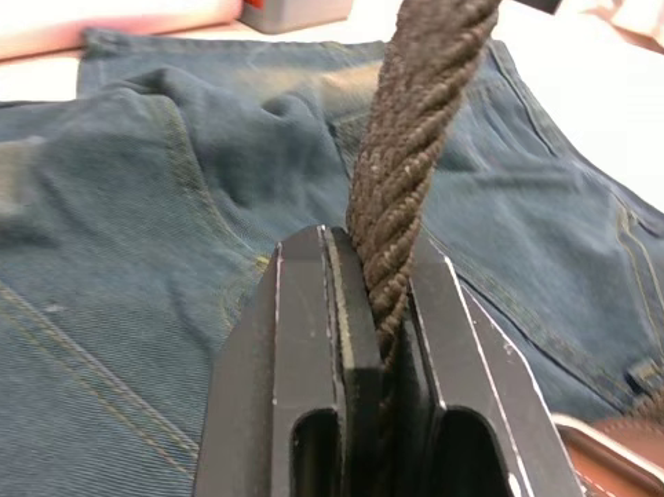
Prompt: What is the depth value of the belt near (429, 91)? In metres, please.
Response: 0.067 m.

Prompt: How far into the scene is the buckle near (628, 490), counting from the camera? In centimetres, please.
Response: 14.3 cm.

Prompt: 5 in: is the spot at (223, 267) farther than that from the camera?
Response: Yep.

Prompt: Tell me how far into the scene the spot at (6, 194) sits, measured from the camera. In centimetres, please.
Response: 22.8 cm.

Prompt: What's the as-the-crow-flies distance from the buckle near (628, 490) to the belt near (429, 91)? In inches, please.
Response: 5.1 in.

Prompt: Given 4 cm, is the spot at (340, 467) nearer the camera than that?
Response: Nope.

